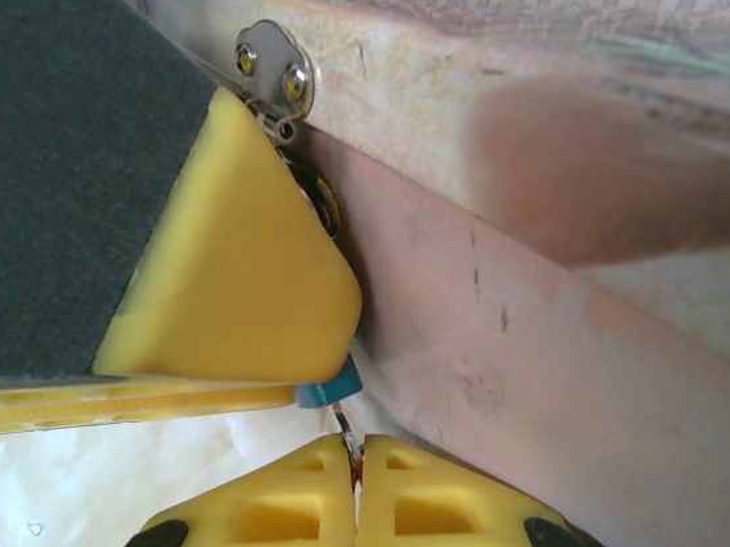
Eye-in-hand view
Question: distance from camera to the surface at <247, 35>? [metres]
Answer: 0.082

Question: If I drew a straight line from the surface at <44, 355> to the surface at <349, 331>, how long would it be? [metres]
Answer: 0.043

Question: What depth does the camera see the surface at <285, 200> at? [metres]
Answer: 0.063

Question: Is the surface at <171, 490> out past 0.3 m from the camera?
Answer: no

